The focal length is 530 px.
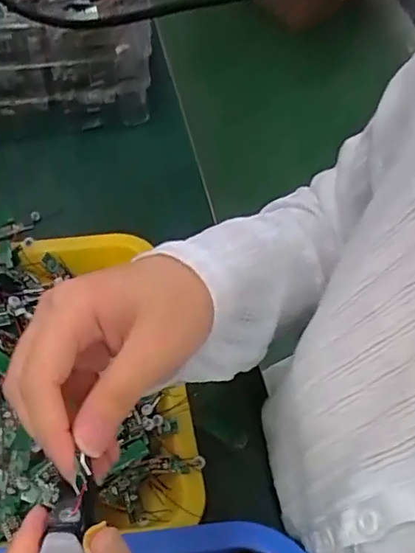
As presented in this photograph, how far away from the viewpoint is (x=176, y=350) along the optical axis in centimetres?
21.5

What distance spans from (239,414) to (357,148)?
18.6 cm

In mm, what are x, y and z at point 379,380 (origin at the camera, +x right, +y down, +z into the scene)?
(72, 47, 239)

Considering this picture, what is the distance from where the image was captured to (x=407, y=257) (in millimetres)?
246

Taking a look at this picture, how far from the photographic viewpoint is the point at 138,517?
325 millimetres

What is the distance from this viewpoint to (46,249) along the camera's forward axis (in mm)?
434

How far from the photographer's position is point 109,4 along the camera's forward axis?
1.778 feet

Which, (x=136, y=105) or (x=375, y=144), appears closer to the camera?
(x=375, y=144)

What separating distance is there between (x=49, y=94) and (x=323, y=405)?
43.8 cm

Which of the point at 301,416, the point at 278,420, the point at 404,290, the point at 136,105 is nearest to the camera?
the point at 404,290

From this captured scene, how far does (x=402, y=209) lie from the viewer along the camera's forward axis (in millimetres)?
255

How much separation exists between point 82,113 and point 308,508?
1.548ft

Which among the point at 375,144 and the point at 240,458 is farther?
the point at 240,458

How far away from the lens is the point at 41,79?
544 mm

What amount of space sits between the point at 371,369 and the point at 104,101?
17.83 inches

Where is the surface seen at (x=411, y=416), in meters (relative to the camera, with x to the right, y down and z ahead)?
(0.080, 0.059, 0.224)

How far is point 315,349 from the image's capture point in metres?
0.271

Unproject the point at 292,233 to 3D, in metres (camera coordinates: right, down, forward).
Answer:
(0.044, -0.020, 0.323)

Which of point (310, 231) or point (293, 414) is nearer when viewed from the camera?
point (293, 414)

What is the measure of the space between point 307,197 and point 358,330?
0.456ft

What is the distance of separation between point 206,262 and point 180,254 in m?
0.012

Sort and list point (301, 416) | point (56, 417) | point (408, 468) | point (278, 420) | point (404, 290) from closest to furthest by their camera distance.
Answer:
1. point (56, 417)
2. point (408, 468)
3. point (404, 290)
4. point (301, 416)
5. point (278, 420)

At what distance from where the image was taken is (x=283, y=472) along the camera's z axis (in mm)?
311
